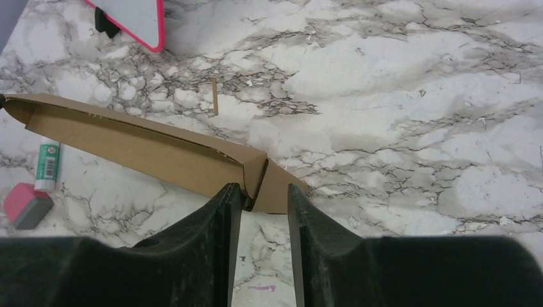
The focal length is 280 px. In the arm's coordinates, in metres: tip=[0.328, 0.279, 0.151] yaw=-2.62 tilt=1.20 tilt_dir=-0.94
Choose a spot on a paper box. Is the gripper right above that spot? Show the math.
Paper box: at (196, 161)
Where the gripper would land: (304, 215)
Error right in the picture ≈ -0.044 m
Error up in the picture ≈ 0.020 m
Picture right, in the arm's axes = (cos(yaw), sin(yaw)) = (cos(-2.62), sin(-2.62)) = (-0.867, -0.498)
Picture up, in the arm's axes = (-sin(yaw), cos(yaw)) = (0.498, -0.867)
Move = error right * picture right + error up * picture up = -0.044 * (-0.867, -0.498) + 0.020 * (0.498, -0.867) = (0.048, 0.005) m
Target = tip + move = (0.328, 0.279) + (0.048, 0.005) = (0.376, 0.284) m
Distance to move = sqrt(0.048^2 + 0.005^2) = 0.048 m
Lined up (within 0.02 m)? 0.048 >= 0.02, so no
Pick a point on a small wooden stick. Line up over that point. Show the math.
Small wooden stick: at (214, 80)
Where the gripper would land: (304, 215)
Error right in the picture ≈ -0.103 m
Error up in the picture ≈ 0.164 m
Picture right, in the arm's axes = (cos(yaw), sin(yaw)) = (cos(-2.62), sin(-2.62)) = (-0.867, -0.498)
Picture up, in the arm's axes = (-sin(yaw), cos(yaw)) = (0.498, -0.867)
Move = error right * picture right + error up * picture up = -0.103 * (-0.867, -0.498) + 0.164 * (0.498, -0.867) = (0.171, -0.091) m
Target = tip + move = (0.328, 0.279) + (0.171, -0.091) = (0.499, 0.188) m
Distance to move = sqrt(0.171^2 + (-0.091)^2) = 0.194 m
Lined up before moving (within 0.02 m)? 0.194 >= 0.02, so no
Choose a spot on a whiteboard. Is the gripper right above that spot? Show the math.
Whiteboard: at (136, 15)
Where the gripper would land: (304, 215)
Error right in the picture ≈ -0.182 m
Error up in the picture ≈ 0.233 m
Picture right, in the arm's axes = (cos(yaw), sin(yaw)) = (cos(-2.62), sin(-2.62)) = (-0.867, -0.498)
Picture up, in the arm's axes = (-sin(yaw), cos(yaw)) = (0.498, -0.867)
Move = error right * picture right + error up * picture up = -0.182 * (-0.867, -0.498) + 0.233 * (0.498, -0.867) = (0.274, -0.111) m
Target = tip + move = (0.328, 0.279) + (0.274, -0.111) = (0.602, 0.168) m
Distance to move = sqrt(0.274^2 + (-0.111)^2) = 0.296 m
Lined up (within 0.02 m)? 0.296 >= 0.02, so no
